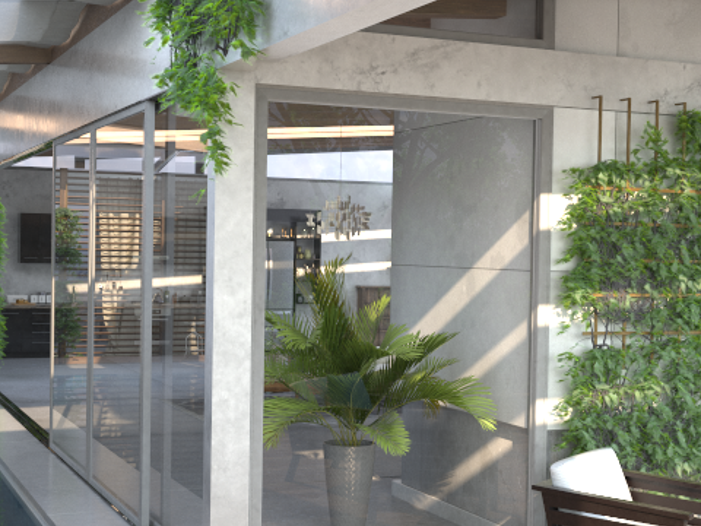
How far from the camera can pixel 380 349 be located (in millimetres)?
7201

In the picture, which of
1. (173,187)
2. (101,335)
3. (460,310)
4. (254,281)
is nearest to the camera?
(254,281)

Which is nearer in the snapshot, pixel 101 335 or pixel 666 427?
pixel 666 427

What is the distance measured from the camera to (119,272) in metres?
9.03

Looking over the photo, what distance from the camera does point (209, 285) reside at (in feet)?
22.5

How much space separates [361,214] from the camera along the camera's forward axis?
7.14 metres

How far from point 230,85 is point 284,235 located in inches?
34.7

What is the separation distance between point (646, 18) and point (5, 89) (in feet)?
29.9

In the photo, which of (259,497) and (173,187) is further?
(173,187)

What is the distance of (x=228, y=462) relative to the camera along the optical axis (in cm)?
683

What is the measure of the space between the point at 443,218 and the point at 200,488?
6.71 feet

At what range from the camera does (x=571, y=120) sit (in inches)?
300

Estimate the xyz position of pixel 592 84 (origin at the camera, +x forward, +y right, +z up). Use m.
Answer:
(7.61, 1.43, 1.06)

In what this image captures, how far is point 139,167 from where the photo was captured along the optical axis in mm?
8479

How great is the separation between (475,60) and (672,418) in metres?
2.43

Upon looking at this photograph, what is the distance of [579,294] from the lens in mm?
7347

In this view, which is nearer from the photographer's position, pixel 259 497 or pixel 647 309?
pixel 259 497

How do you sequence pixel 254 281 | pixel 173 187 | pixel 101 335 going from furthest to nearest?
1. pixel 101 335
2. pixel 173 187
3. pixel 254 281

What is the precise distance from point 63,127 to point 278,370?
4904mm

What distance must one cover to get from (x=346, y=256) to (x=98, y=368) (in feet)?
10.7

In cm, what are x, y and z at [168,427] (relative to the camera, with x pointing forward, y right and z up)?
(804, -111, -101)

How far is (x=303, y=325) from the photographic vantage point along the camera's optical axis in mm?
7030

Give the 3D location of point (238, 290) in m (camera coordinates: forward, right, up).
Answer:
(6.84, -0.58, -0.14)
